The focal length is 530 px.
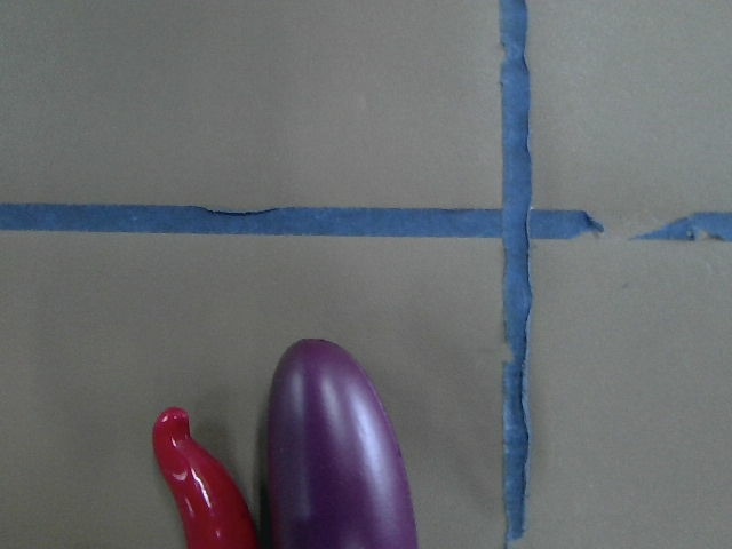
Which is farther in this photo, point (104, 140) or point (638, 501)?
point (104, 140)

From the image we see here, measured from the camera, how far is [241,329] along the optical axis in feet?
0.614

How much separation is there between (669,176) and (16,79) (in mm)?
241

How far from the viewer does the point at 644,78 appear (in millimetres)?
185

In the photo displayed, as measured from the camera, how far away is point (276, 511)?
6.10 inches

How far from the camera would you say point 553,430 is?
17.8 centimetres

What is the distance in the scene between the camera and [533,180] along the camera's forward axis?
0.185 metres

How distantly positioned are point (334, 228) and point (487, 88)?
7.3 cm

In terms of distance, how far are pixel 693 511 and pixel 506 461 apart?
62 mm

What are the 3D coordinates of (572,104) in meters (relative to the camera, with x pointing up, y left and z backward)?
(0.061, -0.072, -0.186)

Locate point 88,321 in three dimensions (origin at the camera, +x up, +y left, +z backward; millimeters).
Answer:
(-16, 100, -191)

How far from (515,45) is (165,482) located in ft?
0.645

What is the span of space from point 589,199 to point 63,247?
188mm

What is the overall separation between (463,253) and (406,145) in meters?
0.043

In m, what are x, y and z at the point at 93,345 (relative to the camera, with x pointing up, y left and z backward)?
(-0.024, 0.098, -0.190)

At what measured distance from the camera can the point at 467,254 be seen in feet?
0.605

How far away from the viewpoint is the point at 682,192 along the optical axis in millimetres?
181

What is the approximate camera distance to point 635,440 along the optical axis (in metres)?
0.176

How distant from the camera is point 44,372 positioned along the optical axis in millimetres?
190

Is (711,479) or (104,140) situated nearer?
(711,479)
